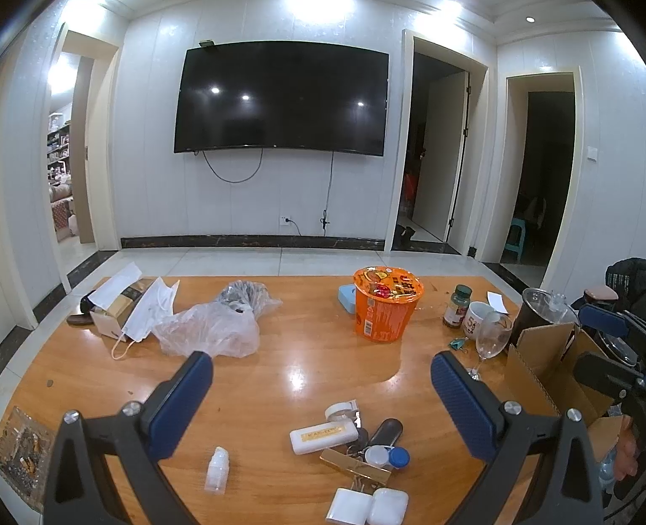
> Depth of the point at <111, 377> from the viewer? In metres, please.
0.308 m or so.
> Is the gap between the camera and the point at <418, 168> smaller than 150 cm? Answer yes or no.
No.
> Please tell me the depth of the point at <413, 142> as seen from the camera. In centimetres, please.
That's 300.9 cm.
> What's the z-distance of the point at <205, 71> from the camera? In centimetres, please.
137.4 cm.
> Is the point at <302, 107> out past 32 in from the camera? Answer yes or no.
Yes.
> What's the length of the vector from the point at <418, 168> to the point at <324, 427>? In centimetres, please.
Estimated: 347.3 cm.
